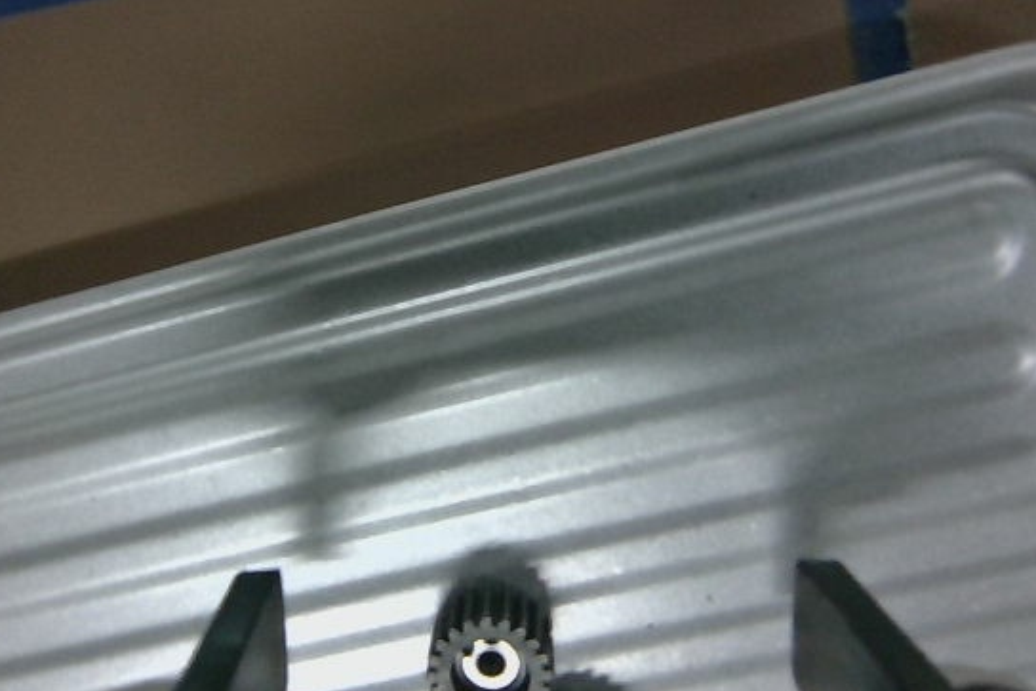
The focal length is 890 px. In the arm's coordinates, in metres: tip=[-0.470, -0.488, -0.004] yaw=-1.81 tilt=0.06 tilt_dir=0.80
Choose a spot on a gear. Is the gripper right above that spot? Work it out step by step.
Gear: pixel (492, 653)
Going straight down, the gripper lands at: (533, 590)
Error right in the image ≈ -0.007 m
Error up in the image ≈ -0.008 m
Image right, in the arm's axes = (cos(yaw), sin(yaw)) = (cos(-1.81), sin(-1.81)) = (-0.237, -0.972)
Image up, in the arm's axes = (-sin(yaw), cos(yaw)) = (0.972, -0.237)
Move = error right × image right + error up × image up = -0.007 × (-0.237, -0.972) + (-0.008) × (0.972, -0.237) = (-0.006, 0.009) m
New position = tip + move = (-0.470, -0.488) + (-0.006, 0.009) = (-0.476, -0.479) m
Distance to move = √((-0.006)² + 0.009²) = 0.011 m
Lined up (within 0.02 m)? 0.011 < 0.02, so yes
